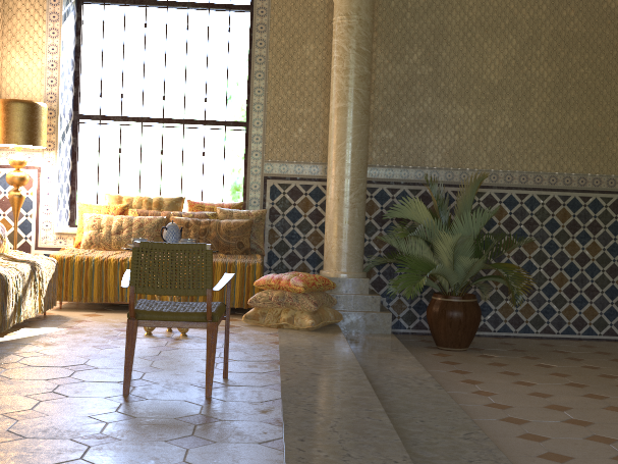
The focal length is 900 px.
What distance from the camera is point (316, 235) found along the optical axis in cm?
1359

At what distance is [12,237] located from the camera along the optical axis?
1341 cm

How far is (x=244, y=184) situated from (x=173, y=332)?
14.7ft

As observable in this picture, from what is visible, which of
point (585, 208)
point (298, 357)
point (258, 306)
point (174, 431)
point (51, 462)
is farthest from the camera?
point (585, 208)

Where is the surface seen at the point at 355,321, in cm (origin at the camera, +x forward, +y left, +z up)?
(1236, -64, -123)

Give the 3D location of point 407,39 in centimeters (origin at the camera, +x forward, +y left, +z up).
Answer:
(1355, -149, 290)

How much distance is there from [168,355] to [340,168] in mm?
4647

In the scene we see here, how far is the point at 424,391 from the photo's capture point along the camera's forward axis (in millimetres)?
8603

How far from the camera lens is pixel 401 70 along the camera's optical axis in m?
13.6

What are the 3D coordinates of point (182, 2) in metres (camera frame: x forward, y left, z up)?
(14.34, 2.01, 3.64)

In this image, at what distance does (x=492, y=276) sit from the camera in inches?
489

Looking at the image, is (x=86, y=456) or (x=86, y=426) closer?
(x=86, y=456)

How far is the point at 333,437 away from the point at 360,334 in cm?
618

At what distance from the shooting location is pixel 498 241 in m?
12.5

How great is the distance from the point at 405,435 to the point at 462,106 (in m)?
7.72

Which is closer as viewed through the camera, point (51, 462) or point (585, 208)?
point (51, 462)

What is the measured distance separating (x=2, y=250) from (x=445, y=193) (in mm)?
6415

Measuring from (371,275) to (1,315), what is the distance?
601 centimetres

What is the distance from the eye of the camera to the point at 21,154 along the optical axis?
43.9ft

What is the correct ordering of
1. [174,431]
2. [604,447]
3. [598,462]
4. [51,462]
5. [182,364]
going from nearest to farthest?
[51,462] < [174,431] < [598,462] < [604,447] < [182,364]

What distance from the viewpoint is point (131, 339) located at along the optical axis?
23.7ft

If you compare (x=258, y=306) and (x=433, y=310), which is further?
(x=433, y=310)

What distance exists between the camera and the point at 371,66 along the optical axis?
12.8 metres
